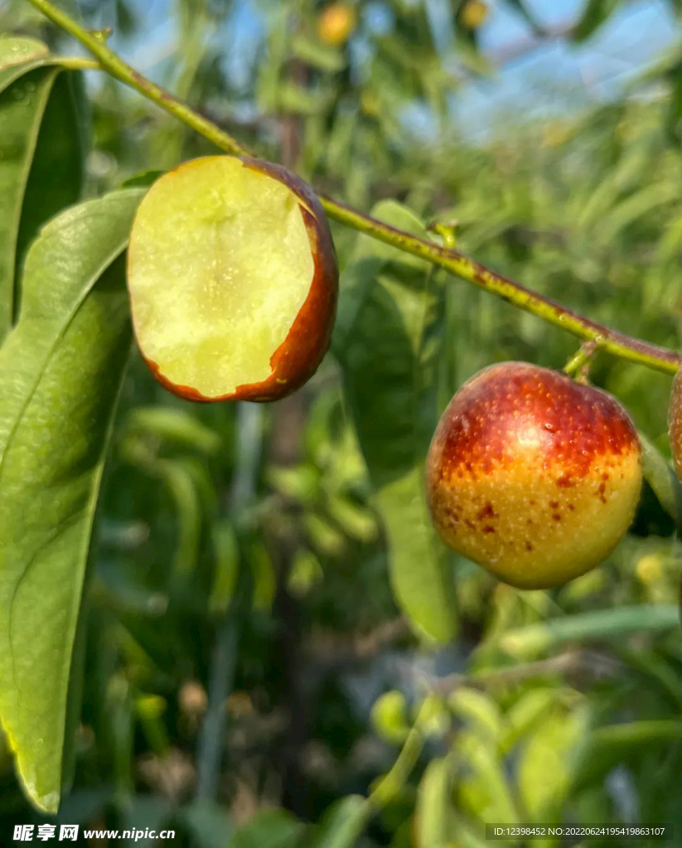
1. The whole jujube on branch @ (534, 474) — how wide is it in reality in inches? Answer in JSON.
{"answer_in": 1.2}
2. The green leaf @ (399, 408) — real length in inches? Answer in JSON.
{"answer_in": 2.7}
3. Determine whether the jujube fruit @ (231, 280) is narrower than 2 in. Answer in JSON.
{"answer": true}
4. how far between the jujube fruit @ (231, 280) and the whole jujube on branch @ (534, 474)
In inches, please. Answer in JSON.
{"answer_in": 1.9}
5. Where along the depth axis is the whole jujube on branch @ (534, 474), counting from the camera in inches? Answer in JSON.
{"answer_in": 7.2}
